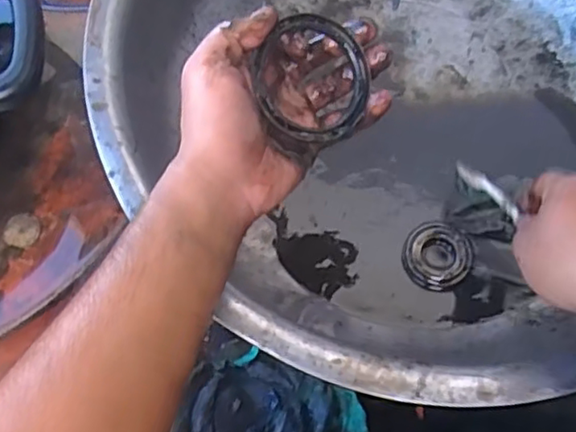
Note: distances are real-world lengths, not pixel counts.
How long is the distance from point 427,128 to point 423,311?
0.600 ft

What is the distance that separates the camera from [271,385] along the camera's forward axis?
1.690 feet

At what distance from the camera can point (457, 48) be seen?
2.101ft

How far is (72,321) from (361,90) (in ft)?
0.744

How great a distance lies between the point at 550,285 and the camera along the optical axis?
35.2 cm

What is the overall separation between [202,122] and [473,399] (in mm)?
233

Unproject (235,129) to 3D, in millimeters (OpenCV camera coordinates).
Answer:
(-29, -48, 351)

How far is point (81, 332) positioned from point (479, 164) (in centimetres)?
41.1

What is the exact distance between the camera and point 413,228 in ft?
1.847

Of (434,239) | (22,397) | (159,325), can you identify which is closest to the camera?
(22,397)

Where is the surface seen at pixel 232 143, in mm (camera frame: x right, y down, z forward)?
(-31, -41, 353)

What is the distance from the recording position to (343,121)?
1.316ft

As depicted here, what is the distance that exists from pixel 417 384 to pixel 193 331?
0.147 metres

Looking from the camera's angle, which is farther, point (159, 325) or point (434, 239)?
point (434, 239)

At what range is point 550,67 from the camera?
2.075ft

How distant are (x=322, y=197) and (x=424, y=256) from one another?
105mm

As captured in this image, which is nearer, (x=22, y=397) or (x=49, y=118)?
(x=22, y=397)

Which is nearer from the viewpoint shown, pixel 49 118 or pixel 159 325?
pixel 159 325

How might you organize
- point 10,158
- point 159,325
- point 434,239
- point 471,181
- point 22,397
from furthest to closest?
point 10,158 > point 434,239 > point 471,181 > point 159,325 > point 22,397

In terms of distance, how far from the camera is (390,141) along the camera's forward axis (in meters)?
0.604

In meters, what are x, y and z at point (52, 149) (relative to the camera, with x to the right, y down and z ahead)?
(-0.233, -0.066, 0.623)

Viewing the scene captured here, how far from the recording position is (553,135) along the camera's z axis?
591 millimetres

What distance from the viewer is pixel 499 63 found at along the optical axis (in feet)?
2.073
